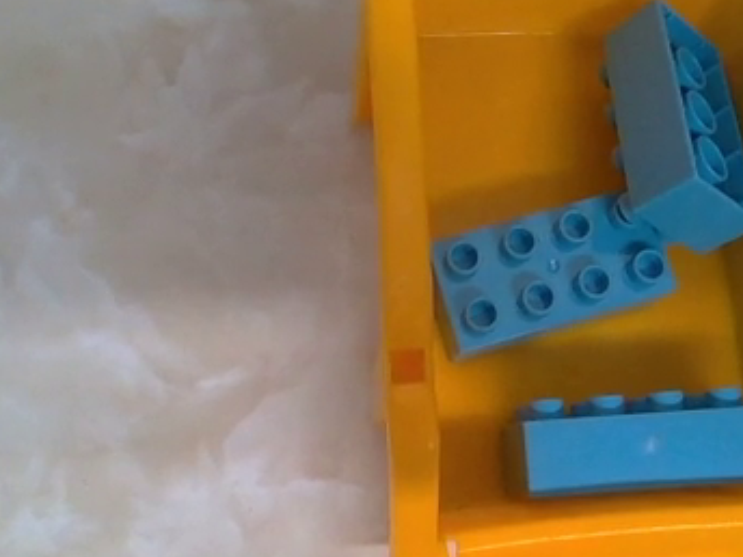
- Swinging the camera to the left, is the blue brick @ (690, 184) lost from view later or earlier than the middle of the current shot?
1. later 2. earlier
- 2
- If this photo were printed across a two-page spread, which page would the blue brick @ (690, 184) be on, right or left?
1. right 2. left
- 1
